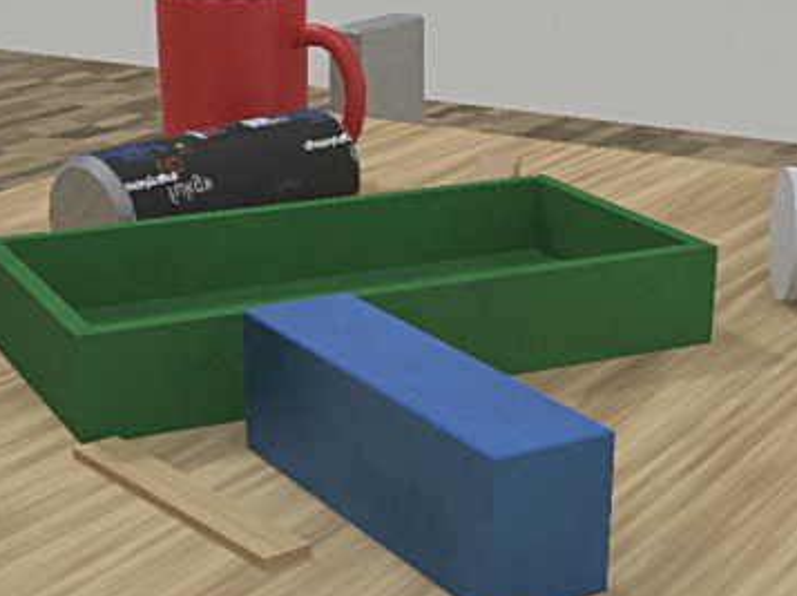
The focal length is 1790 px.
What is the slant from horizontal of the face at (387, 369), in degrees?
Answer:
About 0°.
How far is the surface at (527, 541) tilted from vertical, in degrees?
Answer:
About 0°.
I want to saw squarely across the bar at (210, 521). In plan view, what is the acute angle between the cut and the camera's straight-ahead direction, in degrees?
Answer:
About 51°.
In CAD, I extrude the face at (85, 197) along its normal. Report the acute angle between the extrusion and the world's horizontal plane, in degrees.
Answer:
About 0°.
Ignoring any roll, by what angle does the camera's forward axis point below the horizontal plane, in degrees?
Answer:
About 17°.
